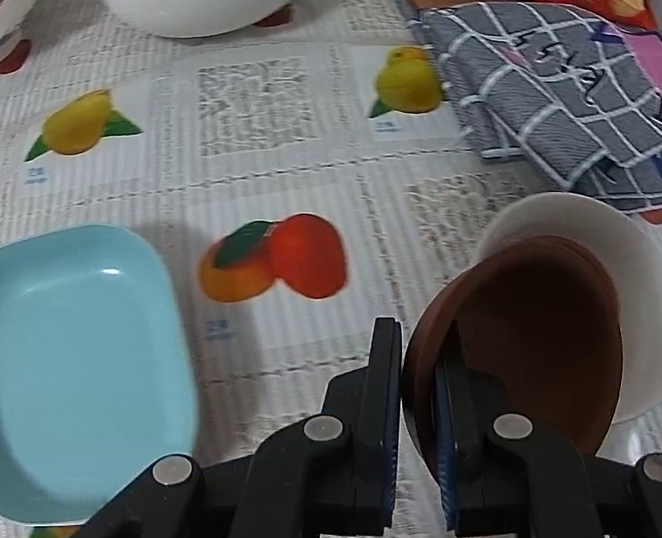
shallower of the point at column 197, row 140 and the light blue rectangular dish at pixel column 65, row 373: the light blue rectangular dish at pixel column 65, row 373
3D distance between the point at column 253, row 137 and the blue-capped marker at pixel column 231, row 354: blue-capped marker not found
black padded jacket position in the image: black padded jacket not visible
the point at column 396, row 287 vs the point at column 67, row 17 nearer: the point at column 396, row 287
distance camera to the point at column 12, row 272: 9.1 in
brown bowl pixel: column 523, row 341
white bowl in view: yes
